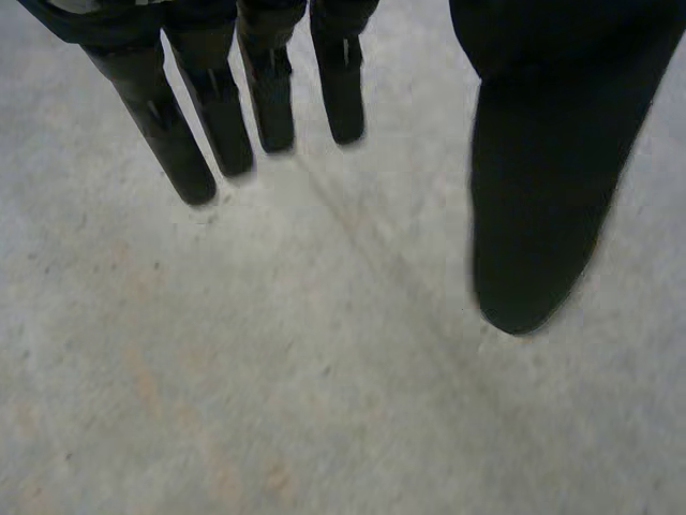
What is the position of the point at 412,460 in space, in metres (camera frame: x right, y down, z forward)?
(0.082, 0.242, 0.507)

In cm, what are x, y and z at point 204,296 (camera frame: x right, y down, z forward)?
(-19.5, 4.9, 58.5)

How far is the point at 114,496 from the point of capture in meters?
0.49

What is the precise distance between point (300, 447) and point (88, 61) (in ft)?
2.50

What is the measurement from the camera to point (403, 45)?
30.54 inches

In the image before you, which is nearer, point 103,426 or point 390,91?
point 103,426

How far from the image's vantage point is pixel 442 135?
2.281ft

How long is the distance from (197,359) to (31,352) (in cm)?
22.2

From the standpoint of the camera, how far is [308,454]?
1.666ft

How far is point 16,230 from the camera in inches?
24.46

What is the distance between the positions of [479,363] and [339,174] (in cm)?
34.8

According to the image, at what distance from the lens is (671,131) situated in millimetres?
694

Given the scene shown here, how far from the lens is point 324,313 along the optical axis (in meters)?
0.58

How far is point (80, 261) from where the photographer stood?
603mm

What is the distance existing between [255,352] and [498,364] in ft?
1.05

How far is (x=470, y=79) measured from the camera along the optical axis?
742mm

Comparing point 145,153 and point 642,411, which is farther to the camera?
point 145,153

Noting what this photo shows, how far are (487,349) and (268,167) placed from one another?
1.392 feet

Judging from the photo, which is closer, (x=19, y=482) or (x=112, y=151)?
(x=19, y=482)

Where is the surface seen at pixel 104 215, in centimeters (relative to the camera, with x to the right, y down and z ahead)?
(-36.3, -7.0, 63.3)

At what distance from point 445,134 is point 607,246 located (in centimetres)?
30.1
